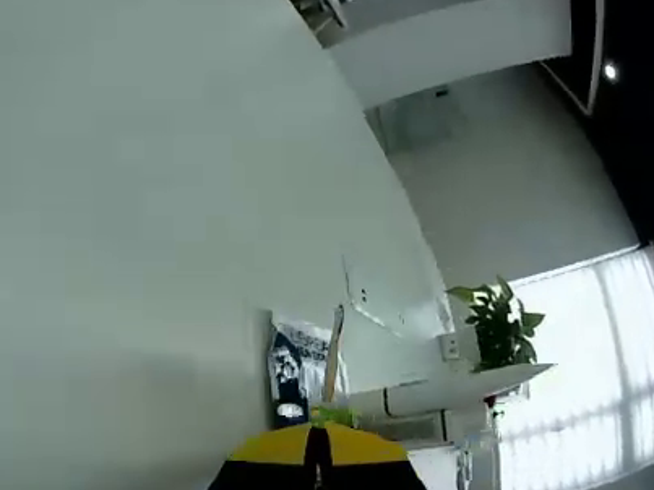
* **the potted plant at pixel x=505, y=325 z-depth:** 96.0 cm
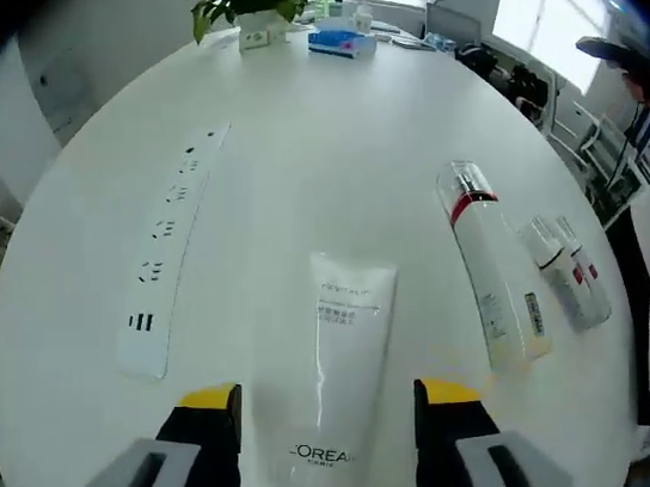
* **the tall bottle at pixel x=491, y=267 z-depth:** 14.1 cm
